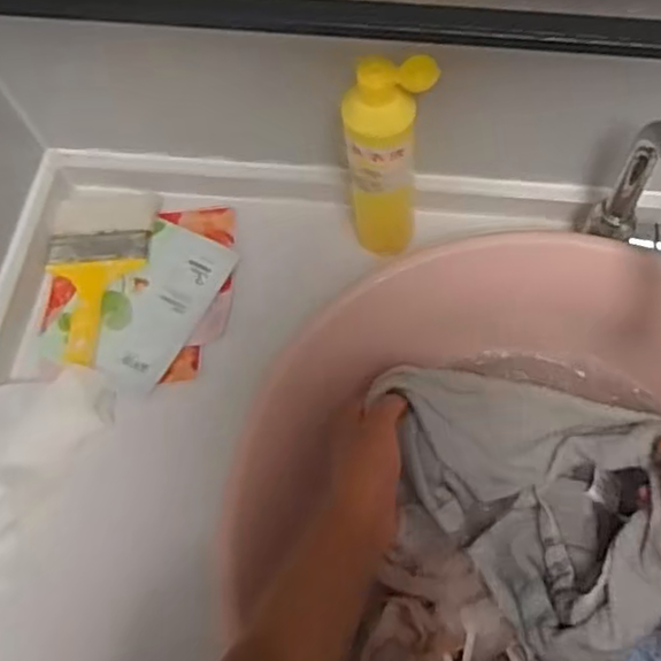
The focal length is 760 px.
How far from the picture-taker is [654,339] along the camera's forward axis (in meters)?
0.605

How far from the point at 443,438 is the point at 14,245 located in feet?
1.372

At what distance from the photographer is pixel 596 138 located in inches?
24.91

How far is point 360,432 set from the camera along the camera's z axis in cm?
57.4

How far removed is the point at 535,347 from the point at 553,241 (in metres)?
0.107

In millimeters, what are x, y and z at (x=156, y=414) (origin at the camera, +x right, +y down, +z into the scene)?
(-143, 67, 678)

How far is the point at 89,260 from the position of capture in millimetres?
716

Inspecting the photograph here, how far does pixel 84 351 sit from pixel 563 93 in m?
0.472

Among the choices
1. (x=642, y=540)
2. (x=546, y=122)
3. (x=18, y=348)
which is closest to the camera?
(x=642, y=540)

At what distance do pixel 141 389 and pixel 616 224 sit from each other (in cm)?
42.2

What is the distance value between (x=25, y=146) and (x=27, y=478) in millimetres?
288

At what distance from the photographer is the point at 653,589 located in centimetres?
54.8

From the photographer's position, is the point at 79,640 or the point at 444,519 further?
the point at 79,640

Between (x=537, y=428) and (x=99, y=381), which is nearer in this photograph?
(x=537, y=428)

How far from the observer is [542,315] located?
0.645 m

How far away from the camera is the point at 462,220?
27.16 inches

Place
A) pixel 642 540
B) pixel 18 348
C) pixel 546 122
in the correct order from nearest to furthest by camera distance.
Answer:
pixel 642 540 < pixel 546 122 < pixel 18 348

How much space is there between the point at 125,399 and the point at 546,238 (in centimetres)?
37.7

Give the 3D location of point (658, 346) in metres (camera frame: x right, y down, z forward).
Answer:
(0.271, 0.014, 0.608)

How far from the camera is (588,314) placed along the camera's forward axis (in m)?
0.618

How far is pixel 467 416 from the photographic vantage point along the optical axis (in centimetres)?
57.9

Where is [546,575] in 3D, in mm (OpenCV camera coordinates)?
(169, 188, 601)
